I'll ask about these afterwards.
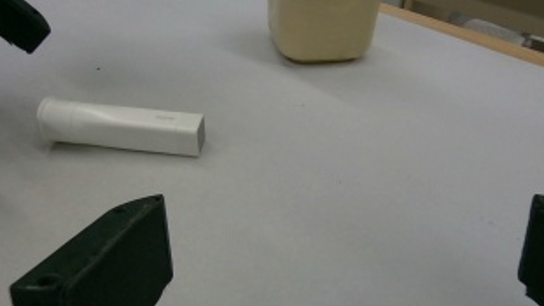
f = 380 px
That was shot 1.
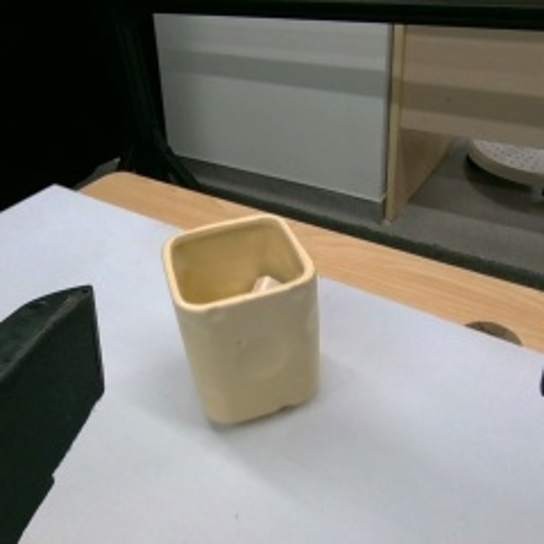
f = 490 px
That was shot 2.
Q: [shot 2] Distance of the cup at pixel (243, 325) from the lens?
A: 0.267 metres.
